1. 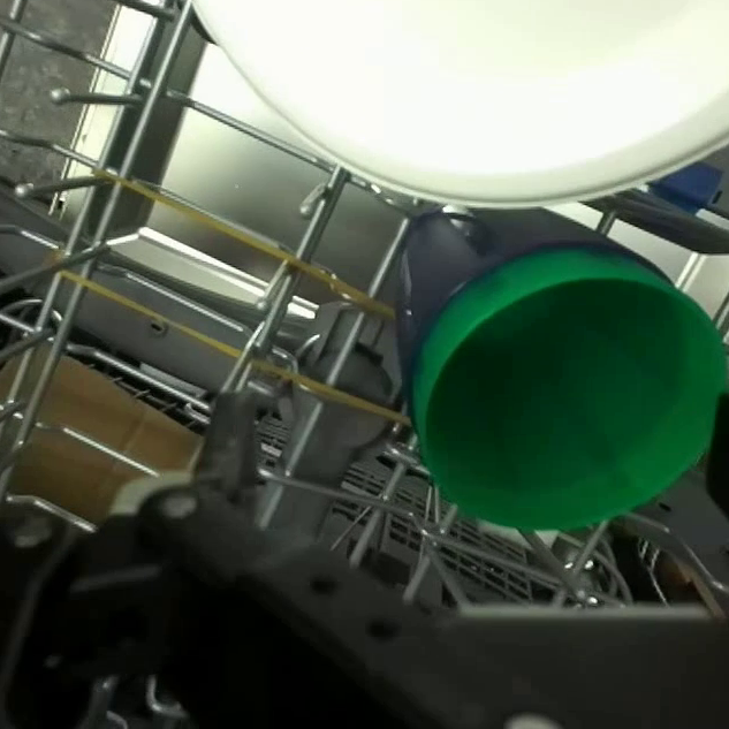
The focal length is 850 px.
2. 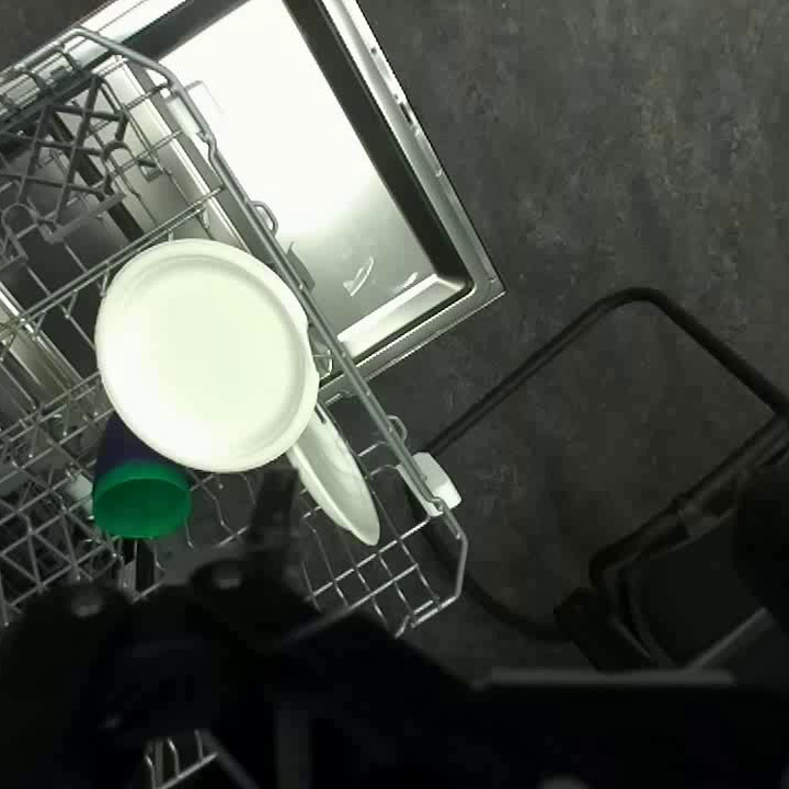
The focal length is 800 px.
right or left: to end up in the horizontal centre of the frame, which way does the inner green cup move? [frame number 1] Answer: left
